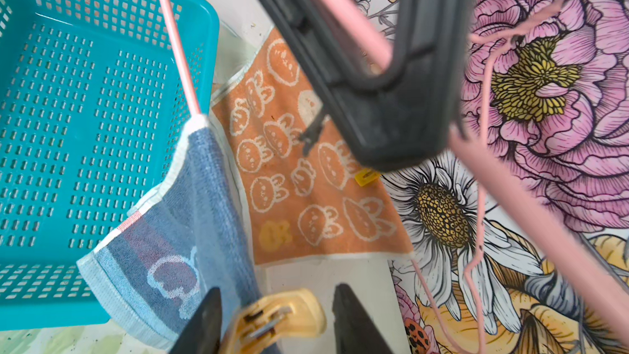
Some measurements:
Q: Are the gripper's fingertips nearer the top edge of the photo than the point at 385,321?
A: yes
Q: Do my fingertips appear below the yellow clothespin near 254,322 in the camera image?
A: no
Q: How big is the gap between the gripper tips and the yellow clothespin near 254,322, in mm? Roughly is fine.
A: 13 millimetres
